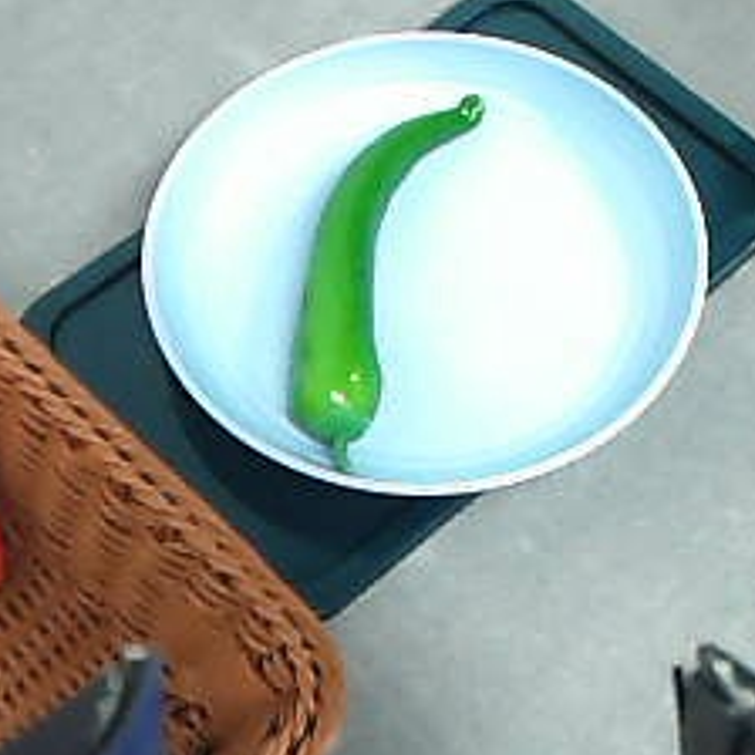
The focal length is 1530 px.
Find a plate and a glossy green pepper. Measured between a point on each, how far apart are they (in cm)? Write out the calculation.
Plate: pixel (540, 274), depth ≈ 55.8 cm
Glossy green pepper: pixel (338, 342), depth ≈ 51.1 cm
Gap in the image plane ≈ 7.6 cm
Depth gap = 55.8 - 51.1 = 4.7 cm
Distance = √(gap in the image plane² + depth gap²) = √(7.6² + 4.7²) = 8.9 cm
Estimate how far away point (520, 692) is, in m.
0.481
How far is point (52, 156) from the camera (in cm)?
59.3
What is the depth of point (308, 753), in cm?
41.8
